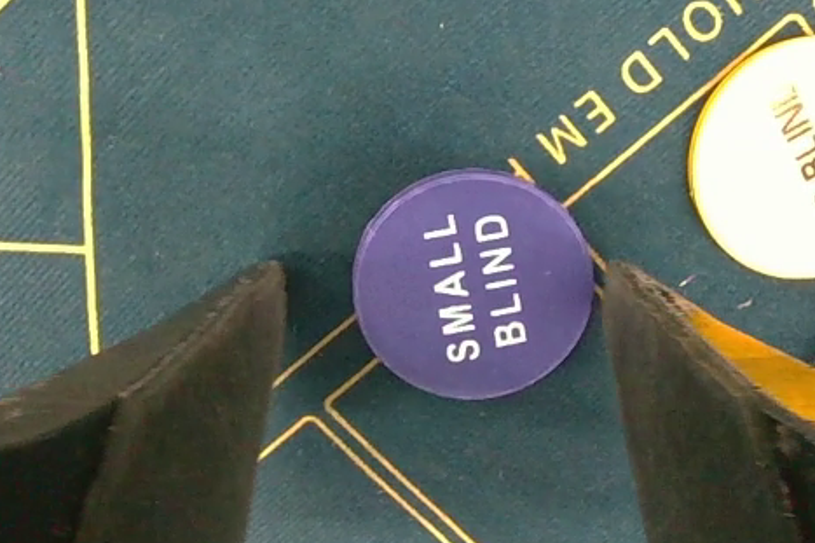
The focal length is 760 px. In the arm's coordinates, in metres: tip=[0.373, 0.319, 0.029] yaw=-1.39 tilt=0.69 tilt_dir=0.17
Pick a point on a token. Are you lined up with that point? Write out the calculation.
Token: pixel (473, 266)
Spot straight below the gripper: (438, 319)
Offset right in the image ≈ 0.006 m
Offset up in the image ≈ 0.011 m
Image right, in the arm's axes = (cos(yaw), sin(yaw)) = (cos(-1.39), sin(-1.39)) = (0.180, -0.984)
Image up, in the arm's axes = (-sin(yaw), cos(yaw)) = (0.984, 0.180)
Move = offset right × image right + offset up × image up = 0.006 × (0.180, -0.984) + 0.011 × (0.984, 0.180) = (0.012, -0.004) m
New position = tip + move = (0.373, 0.319) + (0.012, -0.004) = (0.385, 0.315) m
Length of the move = √(0.012² + (-0.004)²) = 0.013 m
Lined up (within 0.02 m)? 0.013 < 0.02, so yes
